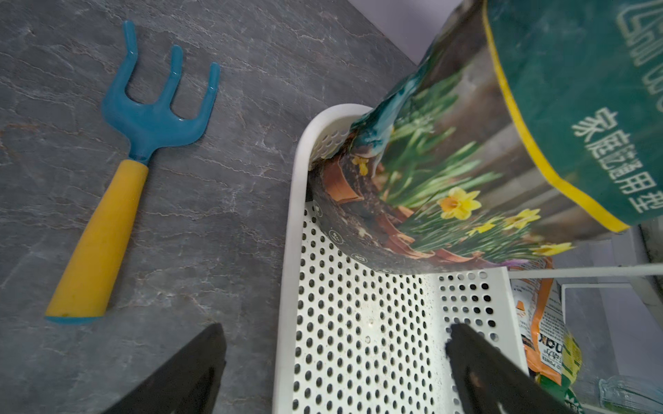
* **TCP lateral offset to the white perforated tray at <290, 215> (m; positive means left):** +0.028
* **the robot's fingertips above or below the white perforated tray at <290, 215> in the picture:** below
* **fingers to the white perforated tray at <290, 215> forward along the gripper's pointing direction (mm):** 67
